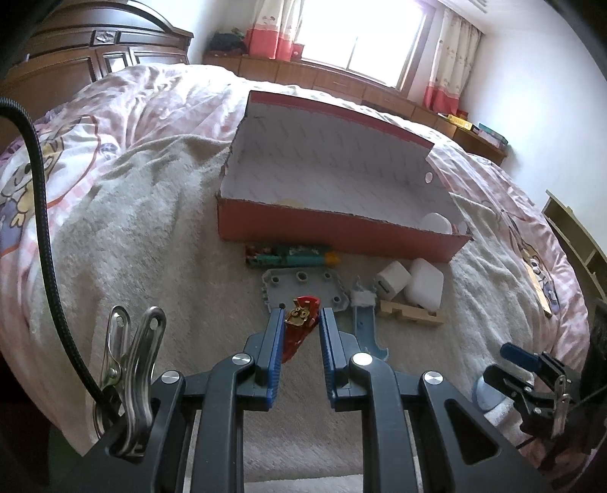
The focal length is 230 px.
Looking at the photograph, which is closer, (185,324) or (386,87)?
(185,324)

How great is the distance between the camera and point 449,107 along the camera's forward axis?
78.54 inches

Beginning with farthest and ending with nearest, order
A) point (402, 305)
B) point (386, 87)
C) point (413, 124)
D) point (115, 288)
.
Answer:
1. point (386, 87)
2. point (413, 124)
3. point (402, 305)
4. point (115, 288)

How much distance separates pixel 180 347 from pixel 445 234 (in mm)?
256

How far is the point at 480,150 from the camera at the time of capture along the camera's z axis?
174.6cm

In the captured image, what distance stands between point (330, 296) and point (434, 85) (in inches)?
122.43

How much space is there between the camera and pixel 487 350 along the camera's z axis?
0.634ft

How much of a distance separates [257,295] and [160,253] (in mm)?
89

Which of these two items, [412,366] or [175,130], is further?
[175,130]

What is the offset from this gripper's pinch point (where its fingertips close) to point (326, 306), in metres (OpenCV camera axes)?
(0.017, 0.005, 0.050)

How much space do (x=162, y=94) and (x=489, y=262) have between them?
805mm

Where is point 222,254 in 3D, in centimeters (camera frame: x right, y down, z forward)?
(-7.0, -0.1, 19.0)

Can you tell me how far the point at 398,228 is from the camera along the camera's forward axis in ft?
0.640

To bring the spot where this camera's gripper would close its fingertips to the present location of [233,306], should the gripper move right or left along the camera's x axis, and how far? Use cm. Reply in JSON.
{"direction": "left", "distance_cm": 5.2}

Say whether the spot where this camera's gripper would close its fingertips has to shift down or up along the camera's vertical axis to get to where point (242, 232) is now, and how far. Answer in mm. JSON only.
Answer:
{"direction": "up", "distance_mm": 54}

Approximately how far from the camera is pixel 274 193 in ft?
0.822

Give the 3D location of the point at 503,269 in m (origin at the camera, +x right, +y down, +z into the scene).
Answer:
(0.326, 0.024, 0.278)

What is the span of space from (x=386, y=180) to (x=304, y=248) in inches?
8.55

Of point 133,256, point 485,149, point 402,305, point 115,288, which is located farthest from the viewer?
point 485,149

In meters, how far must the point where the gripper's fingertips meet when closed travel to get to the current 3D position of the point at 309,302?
0.011

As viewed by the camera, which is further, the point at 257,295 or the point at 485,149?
the point at 485,149

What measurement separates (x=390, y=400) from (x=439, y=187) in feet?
1.058

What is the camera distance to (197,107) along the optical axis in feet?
1.215

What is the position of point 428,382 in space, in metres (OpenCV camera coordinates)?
(0.041, 0.042, 0.061)

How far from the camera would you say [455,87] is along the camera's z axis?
183.3cm

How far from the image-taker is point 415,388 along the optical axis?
63 millimetres

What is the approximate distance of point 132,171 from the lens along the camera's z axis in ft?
0.709
